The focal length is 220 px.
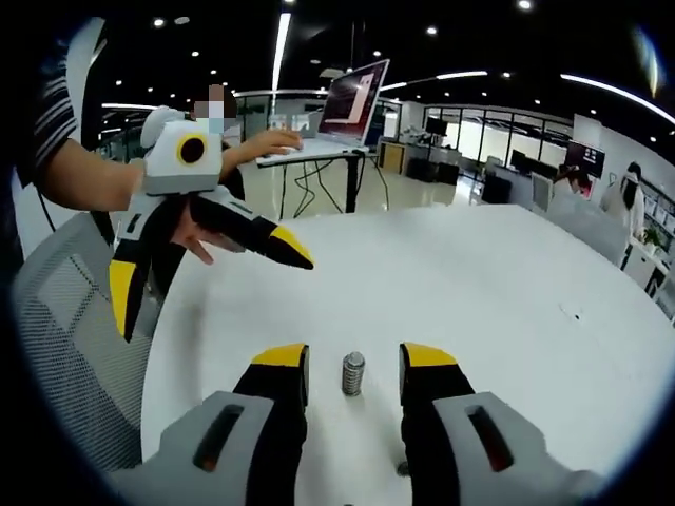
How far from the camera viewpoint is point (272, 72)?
12.863ft

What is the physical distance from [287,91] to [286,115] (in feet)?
2.392

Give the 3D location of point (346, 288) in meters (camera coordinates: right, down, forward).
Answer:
(0.001, 0.051, 0.292)

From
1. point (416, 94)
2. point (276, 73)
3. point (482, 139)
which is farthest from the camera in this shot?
point (416, 94)

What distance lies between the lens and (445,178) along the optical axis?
4686 mm

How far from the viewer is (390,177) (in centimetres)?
471.0

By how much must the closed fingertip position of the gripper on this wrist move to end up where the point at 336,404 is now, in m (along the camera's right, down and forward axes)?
(-0.011, 0.066, 0.028)

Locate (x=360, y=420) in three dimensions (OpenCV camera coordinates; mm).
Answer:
(12, 136, 141)

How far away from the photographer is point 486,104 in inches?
156.85

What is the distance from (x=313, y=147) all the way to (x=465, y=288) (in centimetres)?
48.5

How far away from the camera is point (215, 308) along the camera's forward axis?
24.0cm

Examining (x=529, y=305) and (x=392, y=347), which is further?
(x=529, y=305)

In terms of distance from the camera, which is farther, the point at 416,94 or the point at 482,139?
the point at 416,94

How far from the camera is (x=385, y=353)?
0.663ft

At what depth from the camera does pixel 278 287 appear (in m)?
0.287

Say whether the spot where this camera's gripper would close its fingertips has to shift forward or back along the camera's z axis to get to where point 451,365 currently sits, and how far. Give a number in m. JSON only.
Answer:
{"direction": "back", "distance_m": 0.046}

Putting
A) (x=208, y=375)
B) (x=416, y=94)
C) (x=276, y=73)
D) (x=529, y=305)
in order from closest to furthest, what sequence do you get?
(x=208, y=375) < (x=529, y=305) < (x=276, y=73) < (x=416, y=94)

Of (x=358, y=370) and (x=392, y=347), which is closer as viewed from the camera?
(x=358, y=370)

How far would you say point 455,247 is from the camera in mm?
408

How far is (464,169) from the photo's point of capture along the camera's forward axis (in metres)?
4.784

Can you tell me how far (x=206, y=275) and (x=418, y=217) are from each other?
0.479 m

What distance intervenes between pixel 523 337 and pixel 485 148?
595.5 centimetres

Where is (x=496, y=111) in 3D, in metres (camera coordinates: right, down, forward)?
(3.814, -3.518, 3.878)

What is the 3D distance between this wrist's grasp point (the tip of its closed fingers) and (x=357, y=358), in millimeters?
17

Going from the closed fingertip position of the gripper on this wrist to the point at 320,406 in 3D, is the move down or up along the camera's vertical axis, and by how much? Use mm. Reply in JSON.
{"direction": "down", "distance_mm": 67}

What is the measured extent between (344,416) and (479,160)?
19.865 ft

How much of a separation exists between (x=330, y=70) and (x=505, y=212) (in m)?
5.524
